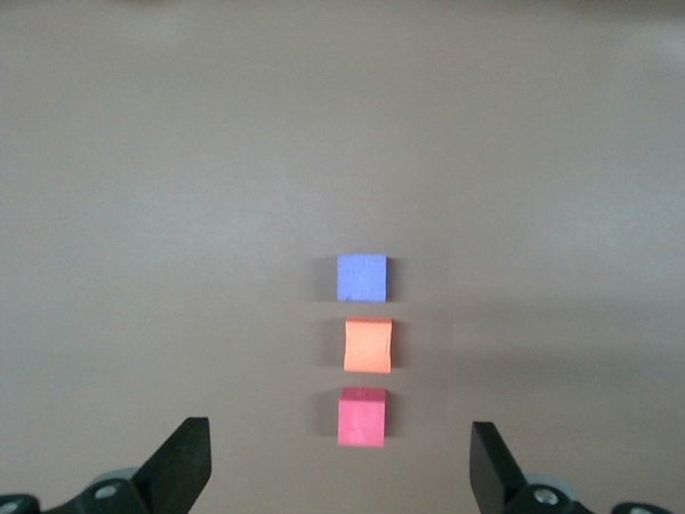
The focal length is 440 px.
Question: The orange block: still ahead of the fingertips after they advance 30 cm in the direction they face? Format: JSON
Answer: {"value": true}

